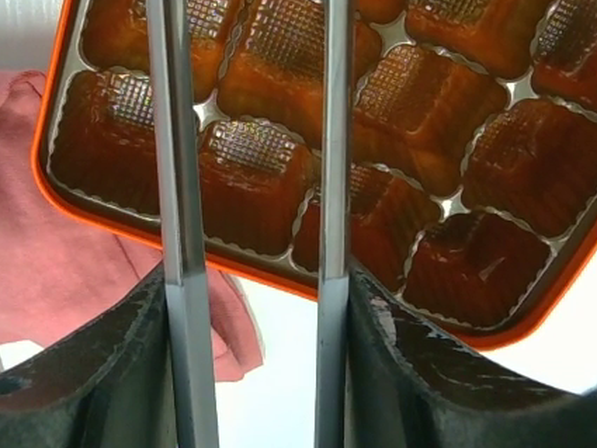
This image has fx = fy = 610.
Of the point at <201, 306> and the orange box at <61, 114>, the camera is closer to the point at <201, 306>.
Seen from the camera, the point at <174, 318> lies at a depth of 11 centimetres.
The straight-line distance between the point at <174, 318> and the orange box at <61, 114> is 11 centimetres.
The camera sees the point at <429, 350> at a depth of 9 centimetres.
